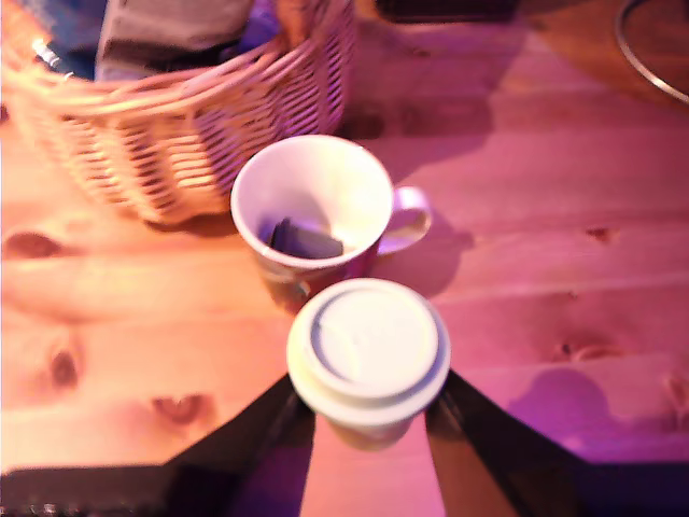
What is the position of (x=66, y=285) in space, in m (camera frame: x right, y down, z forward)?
(-0.173, 0.017, 0.308)

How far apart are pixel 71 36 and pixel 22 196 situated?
0.555ft

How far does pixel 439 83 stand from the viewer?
1.385ft

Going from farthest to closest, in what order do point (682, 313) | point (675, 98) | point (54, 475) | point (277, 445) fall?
point (675, 98) > point (682, 313) > point (277, 445) > point (54, 475)

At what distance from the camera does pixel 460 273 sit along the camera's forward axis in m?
0.33

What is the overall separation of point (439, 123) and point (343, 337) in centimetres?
33.6

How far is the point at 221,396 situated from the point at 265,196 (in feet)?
0.38

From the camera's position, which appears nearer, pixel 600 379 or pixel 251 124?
pixel 251 124

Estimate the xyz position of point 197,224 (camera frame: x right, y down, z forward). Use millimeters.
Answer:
(-100, -23, 336)

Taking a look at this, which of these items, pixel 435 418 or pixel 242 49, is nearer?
pixel 435 418

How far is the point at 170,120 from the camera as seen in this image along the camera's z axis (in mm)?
234

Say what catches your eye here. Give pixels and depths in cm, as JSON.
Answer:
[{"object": "coffee cup", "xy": [313, 205], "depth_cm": 31.2}, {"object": "dark capsule", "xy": [304, 239], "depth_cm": 30.0}, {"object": "wicker basket", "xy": [182, 141], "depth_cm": 24.6}, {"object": "pale capsule", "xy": [368, 350], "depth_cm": 9.4}]

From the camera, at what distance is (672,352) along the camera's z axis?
1.008 feet

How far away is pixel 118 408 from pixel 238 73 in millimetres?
191

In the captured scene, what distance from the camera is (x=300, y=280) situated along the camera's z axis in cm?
25.8

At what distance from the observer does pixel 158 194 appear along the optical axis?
27.4 cm

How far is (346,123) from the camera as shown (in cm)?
39.2

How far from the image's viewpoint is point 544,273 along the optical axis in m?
0.33
